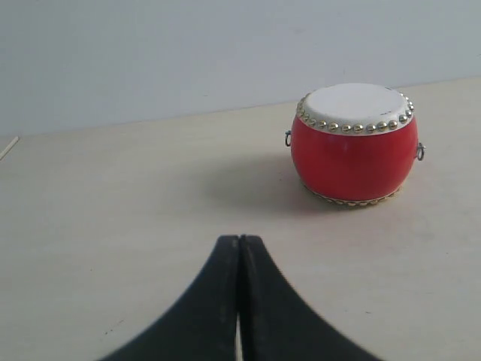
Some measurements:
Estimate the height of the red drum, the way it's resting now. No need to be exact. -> It stands 11 cm high.
